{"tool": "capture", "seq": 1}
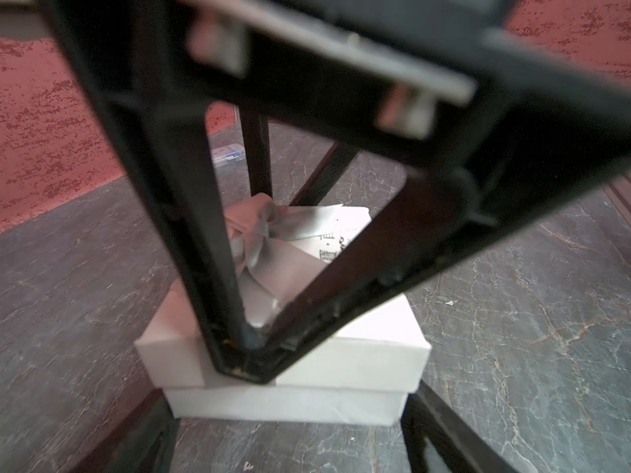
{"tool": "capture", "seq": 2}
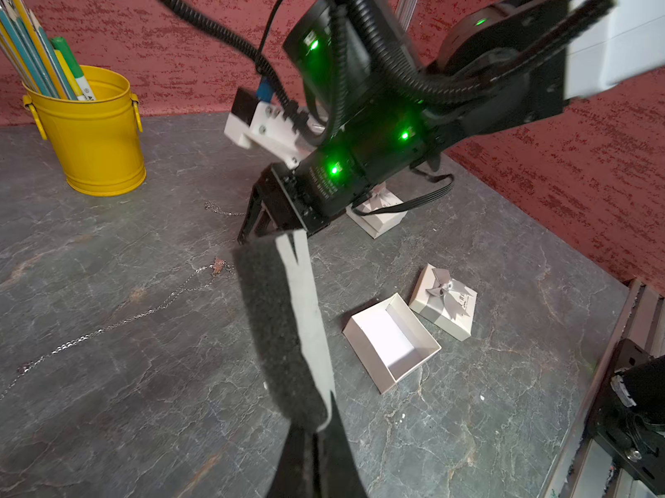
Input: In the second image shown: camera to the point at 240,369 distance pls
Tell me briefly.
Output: The point at 240,369 sits about 26.5 centimeters away.
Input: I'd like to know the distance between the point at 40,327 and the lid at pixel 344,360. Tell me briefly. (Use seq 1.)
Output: Somewhere around 29.4 centimeters.
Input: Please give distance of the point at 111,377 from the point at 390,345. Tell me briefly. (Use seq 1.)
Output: They're about 22.4 centimeters apart.
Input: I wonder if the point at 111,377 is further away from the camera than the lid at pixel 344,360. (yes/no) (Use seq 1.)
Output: yes
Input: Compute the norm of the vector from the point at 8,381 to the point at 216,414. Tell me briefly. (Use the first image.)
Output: Best guess: 23.1 centimeters.
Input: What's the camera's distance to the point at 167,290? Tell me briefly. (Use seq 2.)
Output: 29.2 centimeters or so.
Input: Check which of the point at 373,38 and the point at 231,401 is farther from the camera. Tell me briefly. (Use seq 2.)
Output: The point at 231,401 is the farther one.
